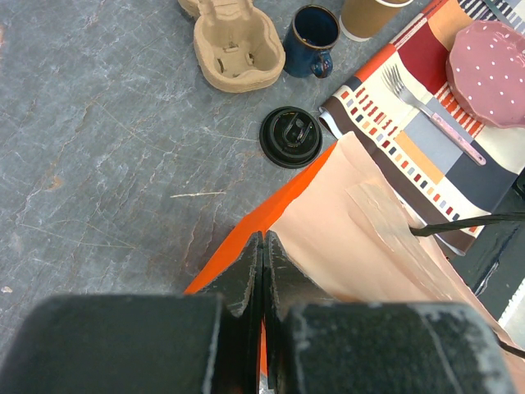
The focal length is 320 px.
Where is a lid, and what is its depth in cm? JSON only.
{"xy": [290, 137], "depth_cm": 43.6}
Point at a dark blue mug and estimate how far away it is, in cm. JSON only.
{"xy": [312, 33], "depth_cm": 43.8}
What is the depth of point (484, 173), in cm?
51.0
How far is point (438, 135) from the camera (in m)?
0.506
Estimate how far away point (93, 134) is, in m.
0.399
